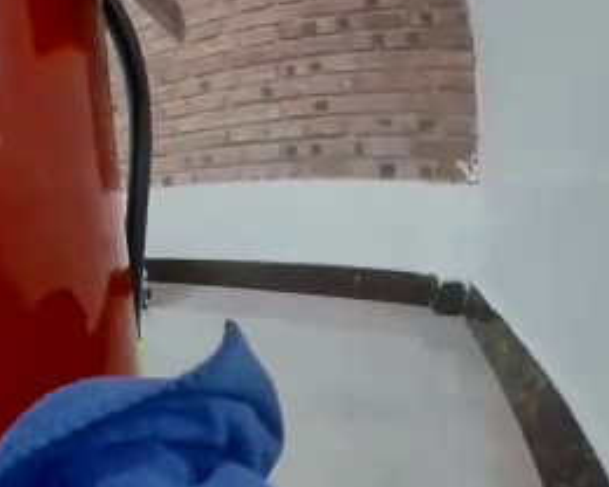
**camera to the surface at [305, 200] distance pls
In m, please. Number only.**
1.161

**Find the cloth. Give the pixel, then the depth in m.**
[144, 483], 0.070m

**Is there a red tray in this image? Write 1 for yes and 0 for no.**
0

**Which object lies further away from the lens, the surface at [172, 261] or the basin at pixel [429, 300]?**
not visible

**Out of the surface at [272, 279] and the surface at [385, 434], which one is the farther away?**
surface at [272, 279]

